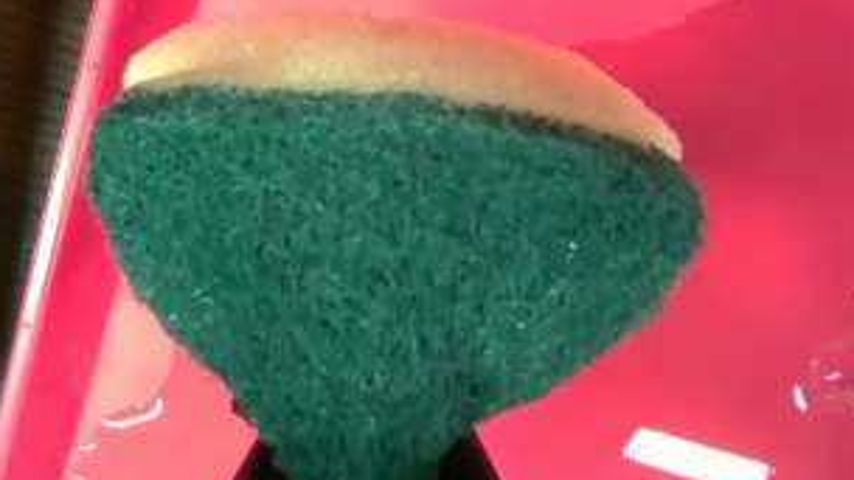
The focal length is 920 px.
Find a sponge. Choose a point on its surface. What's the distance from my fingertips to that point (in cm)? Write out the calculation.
Where the fingertips would meet: pixel (365, 442), depth ≈ 9.5 cm
Sponge: pixel (400, 242), depth ≈ 7.1 cm
Forward = object depth - fingertip depth = 7.1 - 9.5 = -2.4 cm
Right of the fingertips ≈ 0.3 cm
Down from the fingertips ≈ -2.4 cm
Distance = √(forward² + right² + down²) = √((-2.4)² + 0.3² + (-2.4)²) = 3.4 cm
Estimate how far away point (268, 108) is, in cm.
7.0
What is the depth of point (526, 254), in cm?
7.4
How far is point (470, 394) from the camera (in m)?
0.076
